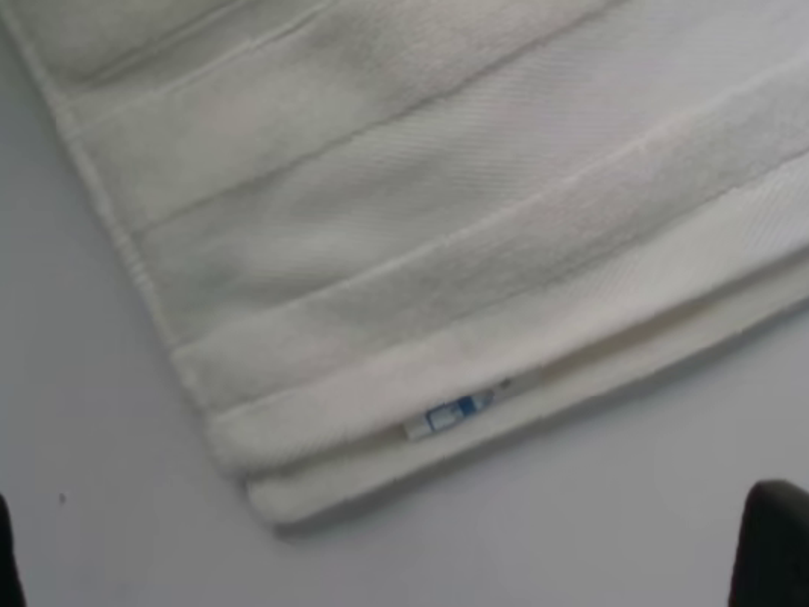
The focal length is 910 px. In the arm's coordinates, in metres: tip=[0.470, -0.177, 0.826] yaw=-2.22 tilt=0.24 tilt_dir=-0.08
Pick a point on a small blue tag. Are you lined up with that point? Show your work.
Small blue tag: at (454, 410)
Spot straight below the gripper: (419, 331)
Offset right in the image ≈ 0.009 m
Offset up in the image ≈ -0.018 m
Image right, in the arm's axes = (cos(yaw), sin(yaw)) = (cos(-2.22), sin(-2.22)) = (-0.605, -0.797)
Image up, in the arm's axes = (-sin(yaw), cos(yaw)) = (0.797, -0.605)
Move = offset right × image right + offset up × image up = 0.009 × (-0.605, -0.797) + (-0.018) × (0.797, -0.605) = (-0.020, 0.004) m
Target = tip + move = (0.470, -0.177) + (-0.020, 0.004) = (0.450, -0.173) m
Distance to move = √((-0.020)² + 0.004²) = 0.02040 m
Lined up (within 0.02 m)? 0.02040 ≥ 0.02, so no
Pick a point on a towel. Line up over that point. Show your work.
Towel: at (471, 184)
Spot straight below the gripper: (419, 331)
Offset right in the image ≈ 0.013 m
Offset up in the image ≈ 0.035 m
Image right, in the arm's axes = (cos(yaw), sin(yaw)) = (cos(-2.22), sin(-2.22)) = (-0.605, -0.797)
Image up, in the arm's axes = (-sin(yaw), cos(yaw)) = (0.797, -0.605)
Move = offset right × image right + offset up × image up = 0.013 × (-0.605, -0.797) + 0.035 × (0.797, -0.605) = (0.020, -0.032) m
Target = tip + move = (0.470, -0.177) + (0.020, -0.032) = (0.490, -0.209) m
Distance to move = √(0.020² + (-0.032)²) = 0.038 m
Lined up already (within 0.02 m)? 0.038 ≥ 0.02, so no
